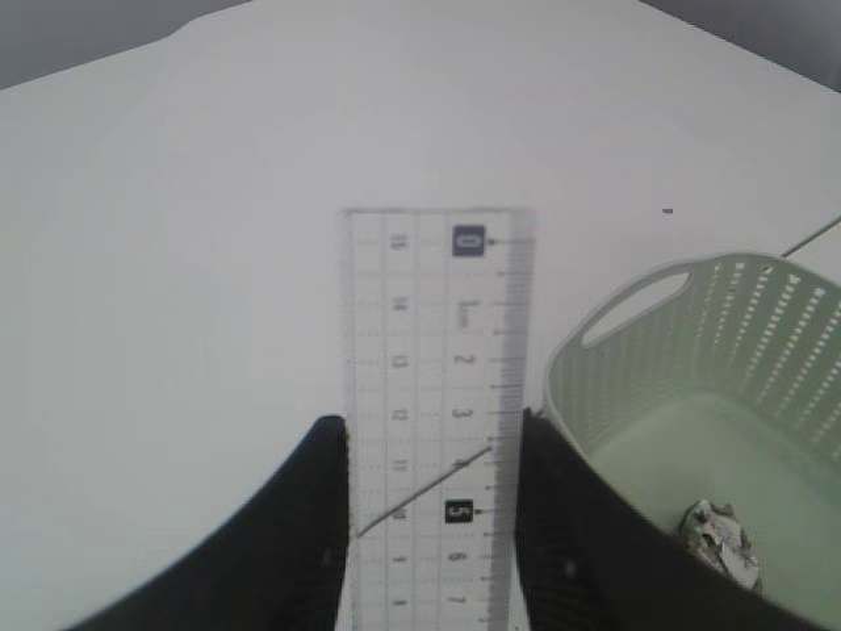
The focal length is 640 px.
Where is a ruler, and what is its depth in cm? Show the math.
Location: (436, 281)
Edge pixels: (348, 421), (520, 419)
Apparent span = √((520 − 348)² + (421 − 419)²) = 172 px
Physical span ≈ 3.1 cm
Distance = focal length × physical span ÷ apparent span = 640 × 3.1 ÷ 172 = 11.5 cm
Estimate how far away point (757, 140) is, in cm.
51.6
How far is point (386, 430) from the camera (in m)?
0.11
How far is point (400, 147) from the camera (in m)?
0.53
